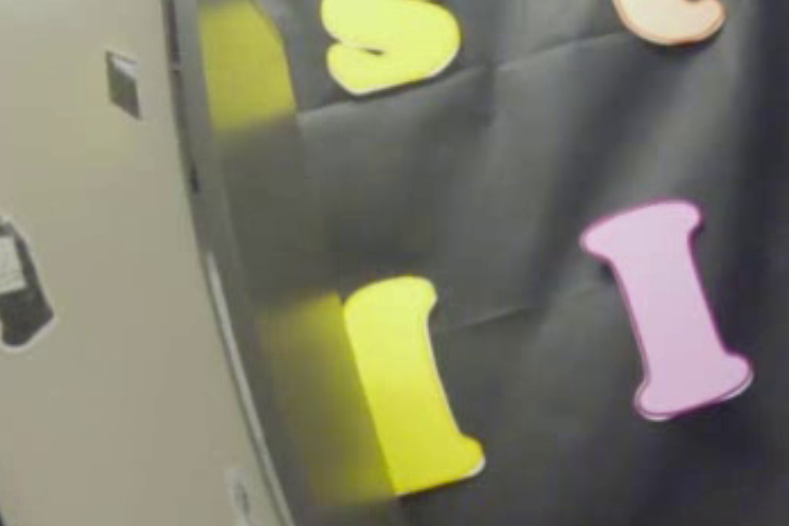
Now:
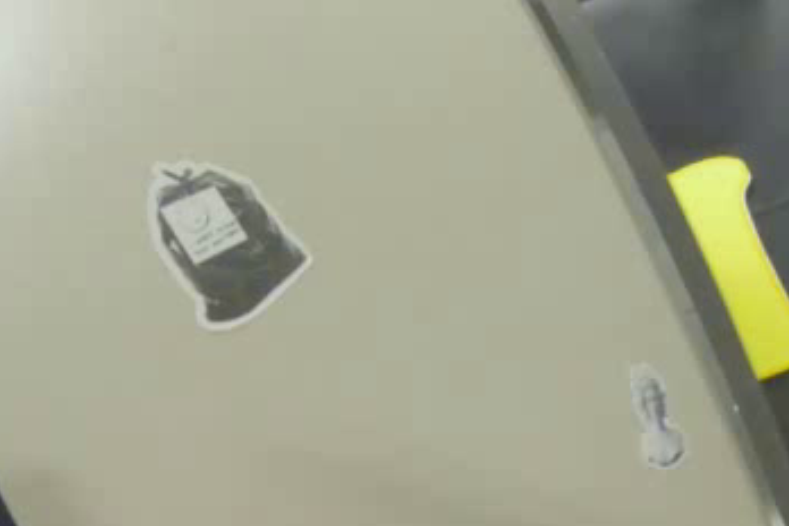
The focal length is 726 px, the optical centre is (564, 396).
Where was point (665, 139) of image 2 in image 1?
[342, 260]
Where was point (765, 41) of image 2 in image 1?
[479, 169]
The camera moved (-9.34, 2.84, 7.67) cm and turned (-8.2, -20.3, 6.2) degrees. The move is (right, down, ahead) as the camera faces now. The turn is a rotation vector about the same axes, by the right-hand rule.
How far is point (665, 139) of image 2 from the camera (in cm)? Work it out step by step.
In image 1: (342, 260)
Lens distortion: too large to triangulate
Depth ≈ 85.9 cm
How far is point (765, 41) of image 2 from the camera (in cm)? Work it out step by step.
In image 1: (479, 169)
Lens distortion: too large to triangulate
Depth ≈ 80.4 cm
